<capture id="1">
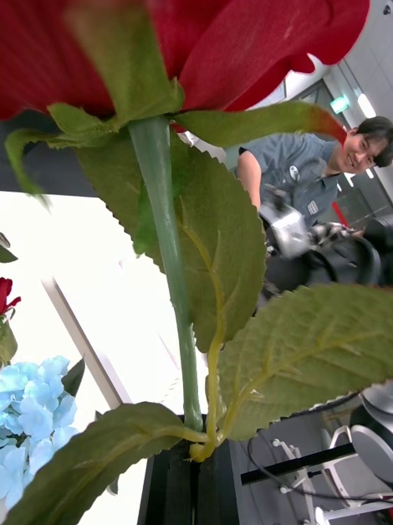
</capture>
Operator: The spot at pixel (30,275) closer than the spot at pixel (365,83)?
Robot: Yes.
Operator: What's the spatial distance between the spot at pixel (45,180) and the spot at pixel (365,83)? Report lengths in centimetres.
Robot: Around 401.6 cm.
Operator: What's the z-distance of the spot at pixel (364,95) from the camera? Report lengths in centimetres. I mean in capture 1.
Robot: Around 419.5 cm.
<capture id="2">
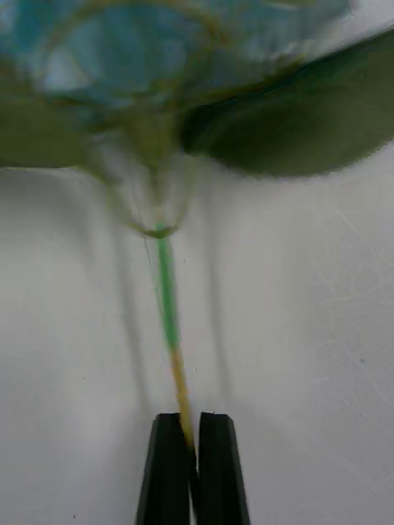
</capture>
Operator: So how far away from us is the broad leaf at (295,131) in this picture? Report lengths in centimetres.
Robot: Around 11.7 cm.
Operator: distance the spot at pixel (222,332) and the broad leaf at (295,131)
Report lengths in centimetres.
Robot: Around 7.9 cm.
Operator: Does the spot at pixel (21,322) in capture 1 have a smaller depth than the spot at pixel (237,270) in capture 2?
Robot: No.
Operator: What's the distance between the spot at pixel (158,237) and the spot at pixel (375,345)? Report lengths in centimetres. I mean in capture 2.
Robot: Around 9.3 cm.
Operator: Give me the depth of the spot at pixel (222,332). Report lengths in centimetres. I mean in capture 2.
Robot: Around 12.0 cm.
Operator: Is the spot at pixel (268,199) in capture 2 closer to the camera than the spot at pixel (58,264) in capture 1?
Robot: Yes.
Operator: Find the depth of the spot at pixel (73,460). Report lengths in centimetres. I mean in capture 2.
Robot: Around 11.2 cm.
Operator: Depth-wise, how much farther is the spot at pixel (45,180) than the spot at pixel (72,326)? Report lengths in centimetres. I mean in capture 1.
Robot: Around 139.9 cm.
